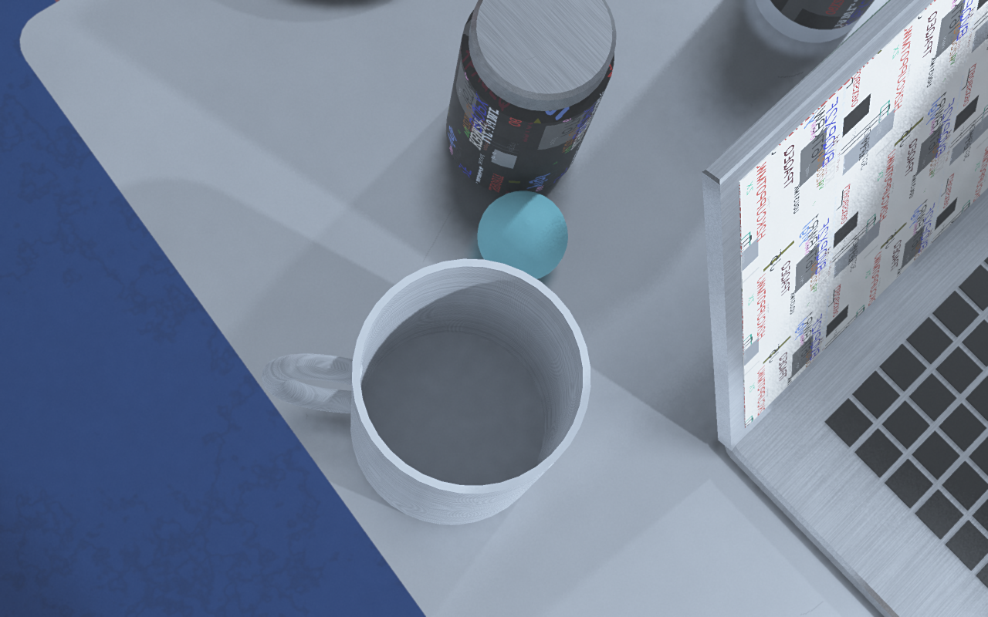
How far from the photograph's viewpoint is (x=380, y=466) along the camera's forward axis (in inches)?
22.04

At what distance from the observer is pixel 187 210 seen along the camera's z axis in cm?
65.9

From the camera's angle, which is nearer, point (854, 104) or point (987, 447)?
point (854, 104)

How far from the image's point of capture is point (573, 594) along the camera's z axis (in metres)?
0.63

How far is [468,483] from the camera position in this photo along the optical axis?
63.7cm

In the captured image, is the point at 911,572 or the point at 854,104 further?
the point at 911,572

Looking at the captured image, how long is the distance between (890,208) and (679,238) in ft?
0.37

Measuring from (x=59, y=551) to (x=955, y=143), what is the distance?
43.06 inches

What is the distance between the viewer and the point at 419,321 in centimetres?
62.1

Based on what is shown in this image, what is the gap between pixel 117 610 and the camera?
1433mm

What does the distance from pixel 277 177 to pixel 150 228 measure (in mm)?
62

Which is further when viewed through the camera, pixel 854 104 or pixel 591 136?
pixel 591 136

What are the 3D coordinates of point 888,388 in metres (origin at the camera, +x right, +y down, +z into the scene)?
(0.181, 0.037, 0.659)

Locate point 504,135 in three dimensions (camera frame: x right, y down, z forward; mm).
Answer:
(4, -73, 604)

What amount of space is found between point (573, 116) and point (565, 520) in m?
0.18

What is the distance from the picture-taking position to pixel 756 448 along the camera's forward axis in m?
0.65

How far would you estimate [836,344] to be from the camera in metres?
0.66
